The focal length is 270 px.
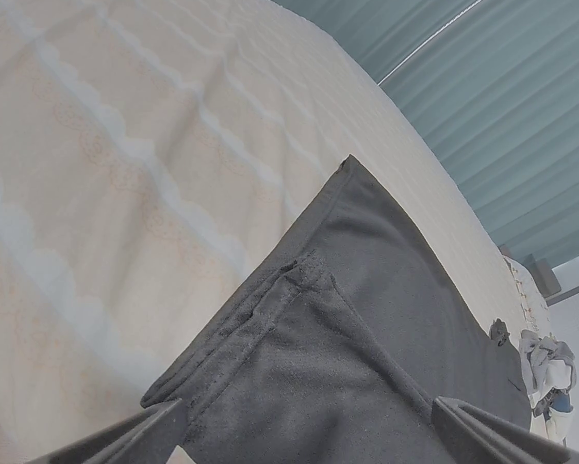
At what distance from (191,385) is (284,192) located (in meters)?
0.150

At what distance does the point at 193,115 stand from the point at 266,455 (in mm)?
213

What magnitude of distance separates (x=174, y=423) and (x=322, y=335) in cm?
9.5

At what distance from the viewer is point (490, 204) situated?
1495 millimetres

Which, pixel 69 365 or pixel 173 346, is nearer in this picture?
pixel 69 365

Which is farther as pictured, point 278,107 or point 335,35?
point 335,35

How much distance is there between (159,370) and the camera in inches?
3.60

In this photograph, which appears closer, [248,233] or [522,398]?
[248,233]

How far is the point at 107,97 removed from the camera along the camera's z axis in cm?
14.4

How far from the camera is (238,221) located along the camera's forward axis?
0.163m

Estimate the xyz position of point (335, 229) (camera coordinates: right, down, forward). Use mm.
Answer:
(37, -2, 216)

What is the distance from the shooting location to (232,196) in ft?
0.558

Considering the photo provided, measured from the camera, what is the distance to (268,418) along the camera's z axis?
104mm

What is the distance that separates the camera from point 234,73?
0.264 m

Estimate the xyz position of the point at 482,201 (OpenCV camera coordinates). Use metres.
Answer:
(1.249, -0.237, 1.509)

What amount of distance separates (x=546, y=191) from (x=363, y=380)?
6.544 ft

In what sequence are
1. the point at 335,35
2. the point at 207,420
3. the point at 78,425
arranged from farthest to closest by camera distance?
the point at 335,35 → the point at 207,420 → the point at 78,425

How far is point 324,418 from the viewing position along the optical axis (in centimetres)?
11.9

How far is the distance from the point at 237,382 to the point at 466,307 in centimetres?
36.7

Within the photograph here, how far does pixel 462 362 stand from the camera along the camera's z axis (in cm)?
24.7

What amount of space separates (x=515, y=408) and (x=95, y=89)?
0.658 meters

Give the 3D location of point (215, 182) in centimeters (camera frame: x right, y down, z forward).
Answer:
(-4.7, -3.2, 16.8)

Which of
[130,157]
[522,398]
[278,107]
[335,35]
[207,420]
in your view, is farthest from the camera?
[335,35]
